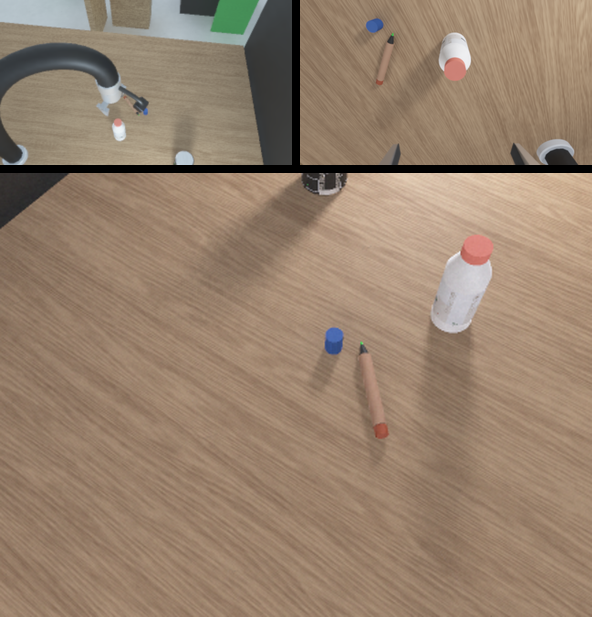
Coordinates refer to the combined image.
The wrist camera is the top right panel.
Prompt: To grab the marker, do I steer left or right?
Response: left

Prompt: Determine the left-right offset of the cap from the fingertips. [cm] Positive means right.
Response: -12.9

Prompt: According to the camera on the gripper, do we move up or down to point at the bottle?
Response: up

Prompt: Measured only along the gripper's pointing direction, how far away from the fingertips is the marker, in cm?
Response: 23.4

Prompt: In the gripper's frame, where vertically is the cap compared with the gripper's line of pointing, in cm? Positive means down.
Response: -5.5

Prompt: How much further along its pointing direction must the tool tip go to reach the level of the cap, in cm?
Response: 21.9

